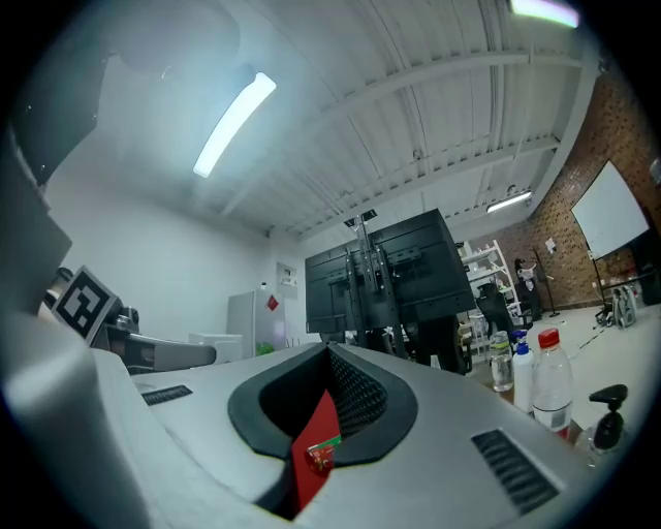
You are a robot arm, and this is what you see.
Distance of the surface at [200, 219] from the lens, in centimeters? 198.2 cm.
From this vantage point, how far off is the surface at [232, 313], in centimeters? 183.7 cm.
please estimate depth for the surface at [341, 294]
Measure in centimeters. 123.6 cm.
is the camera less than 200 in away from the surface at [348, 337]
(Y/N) Y.
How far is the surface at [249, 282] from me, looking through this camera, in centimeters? 238.1 cm.
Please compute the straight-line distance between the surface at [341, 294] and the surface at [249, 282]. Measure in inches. 71.0 in.
